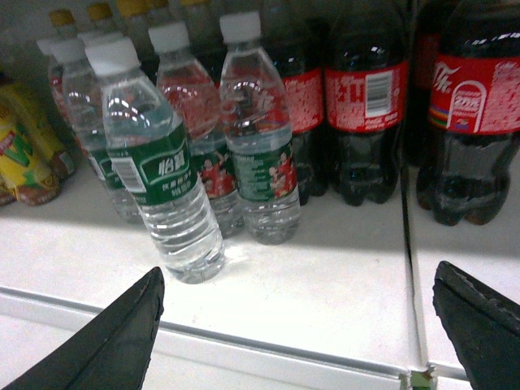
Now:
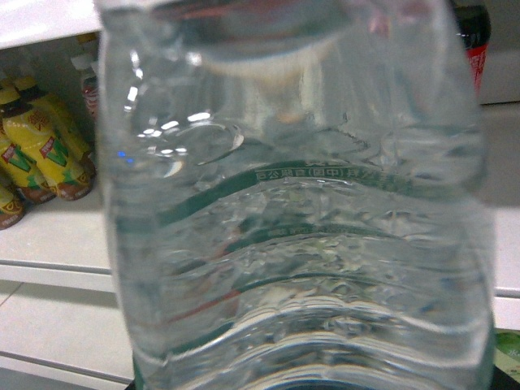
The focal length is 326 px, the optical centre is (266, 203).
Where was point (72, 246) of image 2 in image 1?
[20, 263]
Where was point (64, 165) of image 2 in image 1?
[26, 165]
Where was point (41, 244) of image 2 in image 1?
out of view
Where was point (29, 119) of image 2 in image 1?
out of view
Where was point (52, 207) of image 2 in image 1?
[10, 212]
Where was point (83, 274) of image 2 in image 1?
[23, 301]
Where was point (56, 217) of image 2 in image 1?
[12, 224]
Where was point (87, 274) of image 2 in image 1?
[28, 302]
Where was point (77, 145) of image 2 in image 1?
[47, 143]
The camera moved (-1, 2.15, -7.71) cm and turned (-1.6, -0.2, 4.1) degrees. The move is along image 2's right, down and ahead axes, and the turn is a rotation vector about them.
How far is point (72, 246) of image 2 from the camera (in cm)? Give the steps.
Same point in image 1: (20, 263)
Lens distortion: small
Corrected for the turn = (20, 263) rotated by (1.6, 0.2, -4.1) degrees = (28, 271)
Shift in x = 28 - 72 = -44 px
Pixels from centre = 28 - 266 = -238 px
Depth = (focal length · move right - pixels from centre · move ahead) / shift = (326 · (-1) - (-238) · (-7.71)) / (-44) = (-326 - 1834.98) / (-44) = -2160.98 / (-44) = 49.1 cm
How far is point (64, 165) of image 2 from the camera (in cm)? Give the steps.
Same point in image 1: (26, 165)
Lens distortion: small
Corrected for the turn = (26, 165) rotated by (1.6, 0.2, -4.1) degrees = (25, 173)
Shift in x = 25 - 64 = -39 px
Pixels from centre = 25 - 266 = -241 px
Depth = (focal length · move right - pixels from centre · move ahead) / shift = (326 · (-1) - (-241) · (-7.71)) / (-39) = (-326 - 1858.11) / (-39) = -2184.11 / (-39) = 56.0 cm
